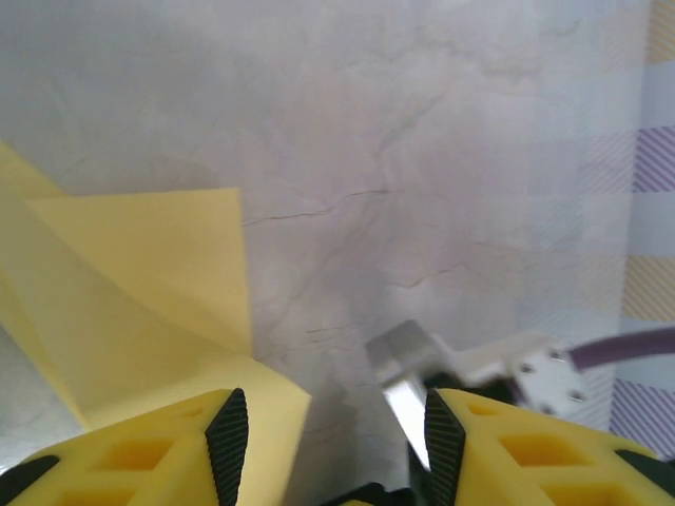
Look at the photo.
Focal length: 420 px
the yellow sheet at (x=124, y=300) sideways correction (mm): left: 61
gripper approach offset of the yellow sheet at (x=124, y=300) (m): 0.035
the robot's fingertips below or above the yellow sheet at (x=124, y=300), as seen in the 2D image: below
